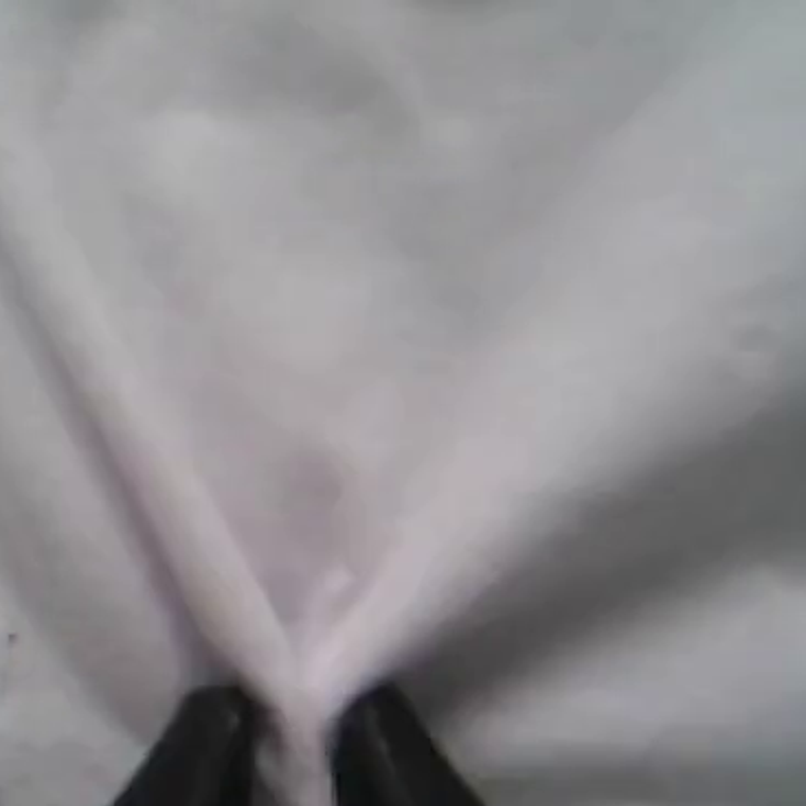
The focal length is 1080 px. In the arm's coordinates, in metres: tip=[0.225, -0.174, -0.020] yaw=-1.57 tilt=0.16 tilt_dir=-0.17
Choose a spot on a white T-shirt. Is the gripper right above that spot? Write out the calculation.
White T-shirt: at (312, 330)
Where the gripper would land: (301, 766)
Error right in the image ≈ 0.002 m
Error up in the image ≈ 0.047 m
Image right, in the arm's axes = (cos(yaw), sin(yaw)) = (cos(-1.57), sin(-1.57)) = (0.001, -1.000)
Image up, in the arm's axes = (-sin(yaw), cos(yaw)) = (1.000, 0.001)
Move = error right * image right + error up * image up = 0.002 * (0.001, -1.000) + 0.047 * (1.000, 0.001) = (0.047, -0.002) m
New position = tip + move = (0.225, -0.174) + (0.047, -0.002) = (0.272, -0.176) m
Length of the move = sqrt(0.047^2 + (-0.002)^2) = 0.047 m
Lined up (within 0.02 m)? 0.047 >= 0.02, so no
